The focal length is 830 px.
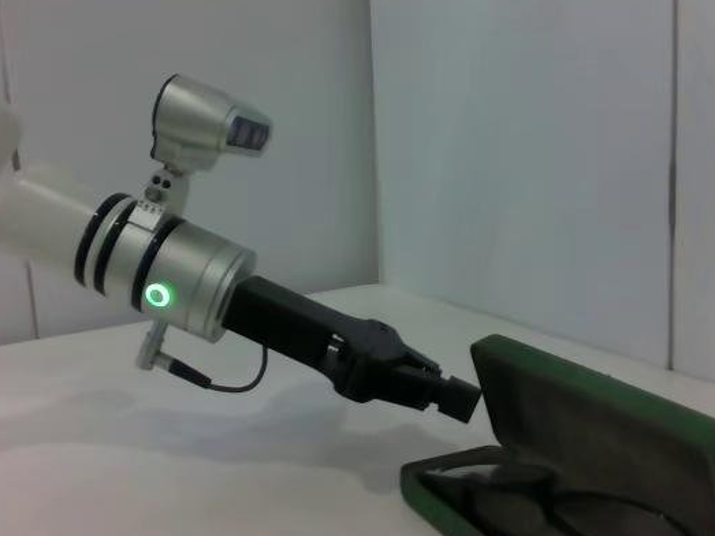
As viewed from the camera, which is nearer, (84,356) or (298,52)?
(84,356)

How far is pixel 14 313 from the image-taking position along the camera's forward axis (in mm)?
757

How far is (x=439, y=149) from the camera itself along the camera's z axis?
2.655 ft

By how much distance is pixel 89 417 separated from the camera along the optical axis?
0.575 meters

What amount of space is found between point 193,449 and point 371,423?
0.116 meters

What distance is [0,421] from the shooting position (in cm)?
57.0

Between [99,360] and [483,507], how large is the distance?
1.335 ft

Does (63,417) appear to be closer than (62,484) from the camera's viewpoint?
No

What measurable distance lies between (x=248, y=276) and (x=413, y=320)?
1.239ft

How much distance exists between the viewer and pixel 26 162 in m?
0.739

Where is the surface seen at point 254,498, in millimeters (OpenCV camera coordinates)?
(-56, 125, 455)

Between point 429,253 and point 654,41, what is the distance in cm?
33.3

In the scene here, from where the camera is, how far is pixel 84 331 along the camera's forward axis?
0.798 m

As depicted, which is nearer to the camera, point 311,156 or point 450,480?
point 450,480

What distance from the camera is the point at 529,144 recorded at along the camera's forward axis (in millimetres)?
701

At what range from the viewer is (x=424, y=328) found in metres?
0.761

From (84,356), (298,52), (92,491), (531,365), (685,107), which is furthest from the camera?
(298,52)

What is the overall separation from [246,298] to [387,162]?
1.647 ft

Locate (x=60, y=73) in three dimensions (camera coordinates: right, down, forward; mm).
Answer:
(-266, -175, 739)

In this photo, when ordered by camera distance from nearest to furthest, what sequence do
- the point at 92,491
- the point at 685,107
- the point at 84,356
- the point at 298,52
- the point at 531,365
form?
1. the point at 531,365
2. the point at 92,491
3. the point at 685,107
4. the point at 84,356
5. the point at 298,52

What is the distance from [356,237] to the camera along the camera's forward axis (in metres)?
0.945

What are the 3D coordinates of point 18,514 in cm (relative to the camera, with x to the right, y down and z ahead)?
(-18.1, 13.1, 44.6)

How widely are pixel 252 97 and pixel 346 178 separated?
0.145m
